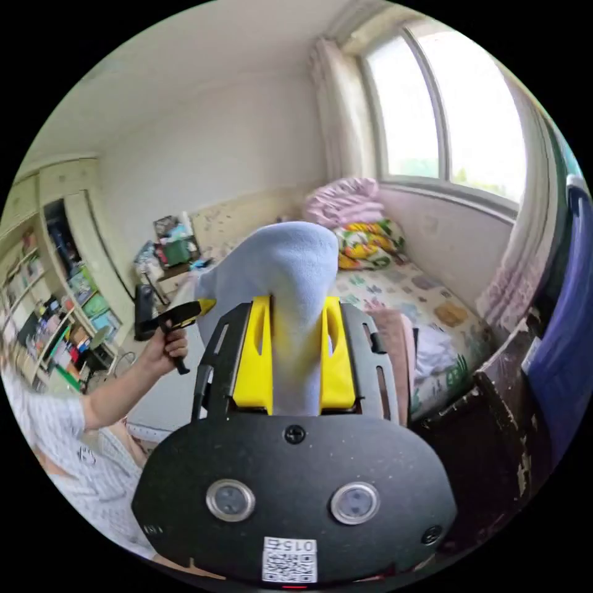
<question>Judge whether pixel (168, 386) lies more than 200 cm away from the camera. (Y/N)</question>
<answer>N</answer>
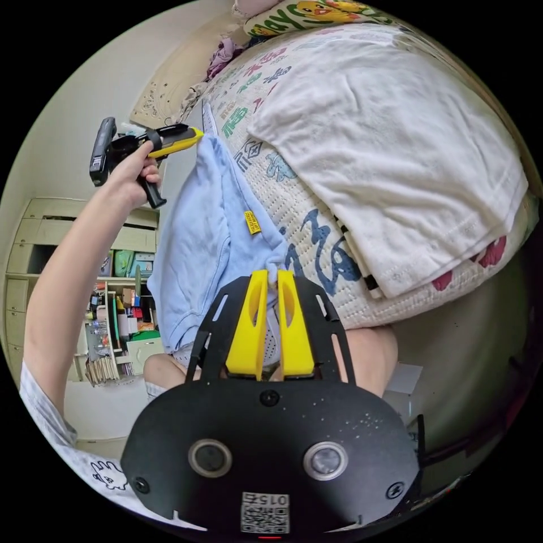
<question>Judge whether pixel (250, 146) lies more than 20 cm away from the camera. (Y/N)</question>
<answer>Y</answer>
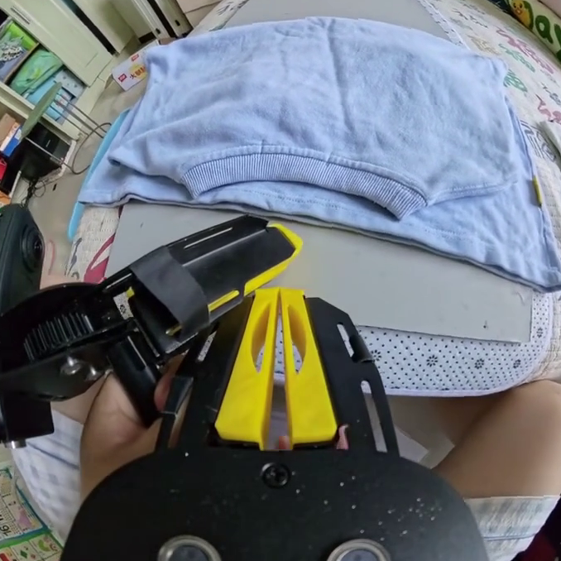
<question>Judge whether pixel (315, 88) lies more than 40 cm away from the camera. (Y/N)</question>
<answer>N</answer>
